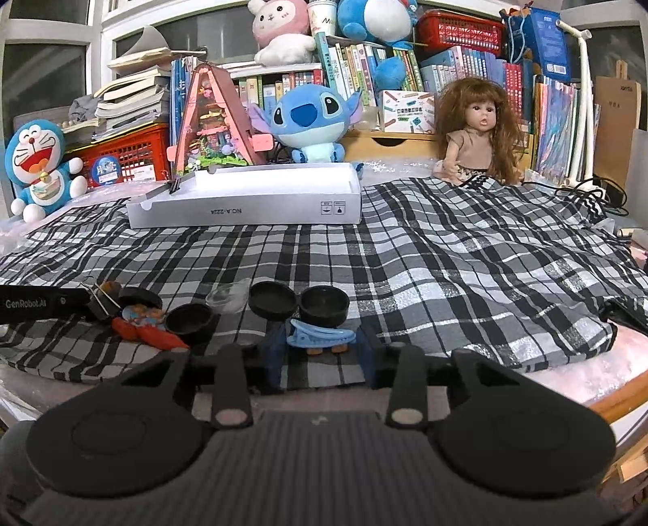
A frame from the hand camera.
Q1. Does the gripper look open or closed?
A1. Open

Q2. Let me know whether the light-blue plastic hair clip near (x=320, y=335) is farther from the camera than 26 centimetres. (Y/N)
A2. N

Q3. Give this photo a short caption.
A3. Toys and books around a checked cloth

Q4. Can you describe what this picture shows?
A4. A black gripper faces a surface covered with a black-and-white checked cloth holding small black cups, a light-blue clip and a white box lid, with plush toys, a doll and rows of books behind it.

